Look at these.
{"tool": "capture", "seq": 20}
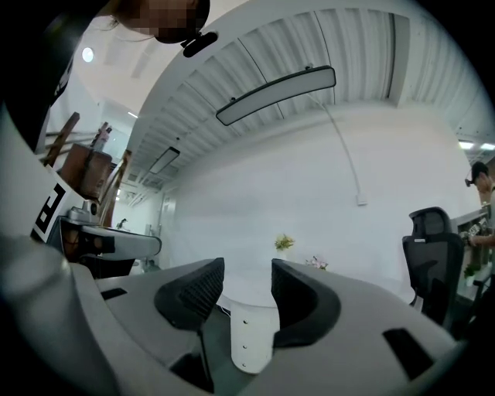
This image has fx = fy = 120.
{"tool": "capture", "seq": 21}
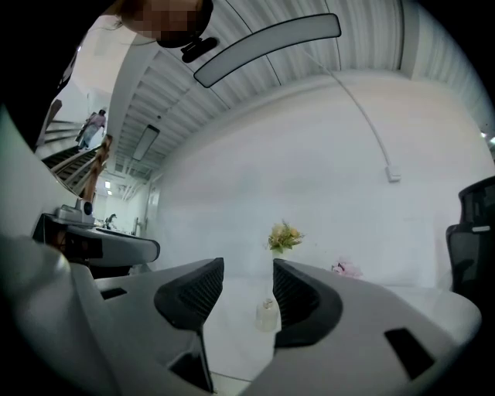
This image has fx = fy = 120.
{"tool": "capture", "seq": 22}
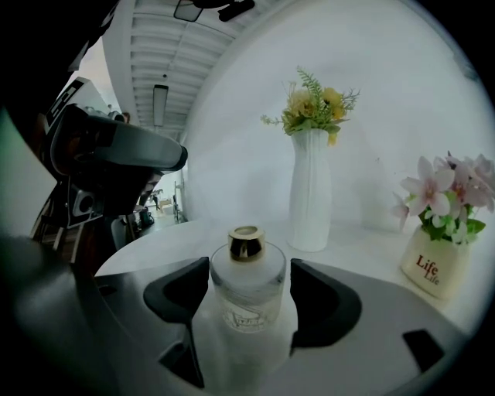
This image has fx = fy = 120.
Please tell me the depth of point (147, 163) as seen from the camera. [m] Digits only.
0.08
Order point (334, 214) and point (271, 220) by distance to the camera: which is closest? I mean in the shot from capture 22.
point (334, 214)
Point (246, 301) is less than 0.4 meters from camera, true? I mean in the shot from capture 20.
nope
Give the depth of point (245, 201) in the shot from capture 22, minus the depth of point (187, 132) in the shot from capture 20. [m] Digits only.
-0.86
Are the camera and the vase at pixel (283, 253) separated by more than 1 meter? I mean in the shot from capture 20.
nope
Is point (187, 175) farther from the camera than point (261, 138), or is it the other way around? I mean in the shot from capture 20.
point (187, 175)
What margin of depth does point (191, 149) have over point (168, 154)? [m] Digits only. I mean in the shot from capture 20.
0.42
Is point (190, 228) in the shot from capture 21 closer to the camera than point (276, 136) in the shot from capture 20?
yep
